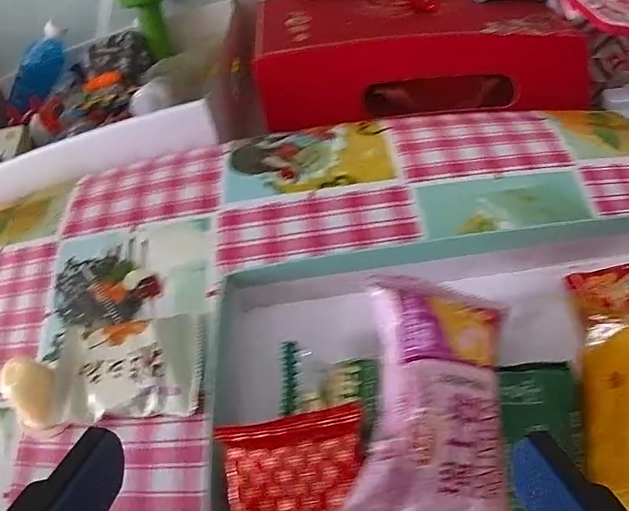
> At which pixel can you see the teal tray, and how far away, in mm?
(222,335), 223 millimetres
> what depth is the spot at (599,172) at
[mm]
285
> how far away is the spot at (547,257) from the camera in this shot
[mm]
242
